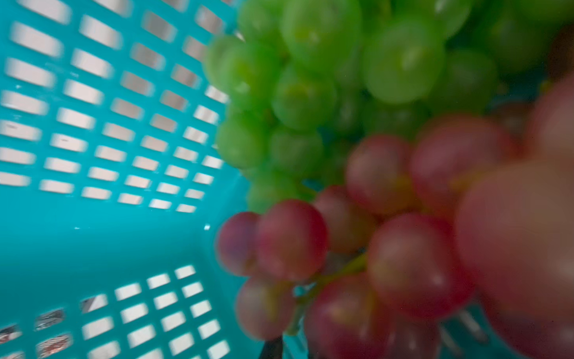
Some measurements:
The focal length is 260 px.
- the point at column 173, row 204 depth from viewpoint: 13.7 cm
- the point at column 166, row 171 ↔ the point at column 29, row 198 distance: 5.0 cm
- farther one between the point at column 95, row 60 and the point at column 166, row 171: The point at column 166, row 171
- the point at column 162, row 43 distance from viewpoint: 9.6 cm
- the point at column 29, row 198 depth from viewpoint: 10.5 cm
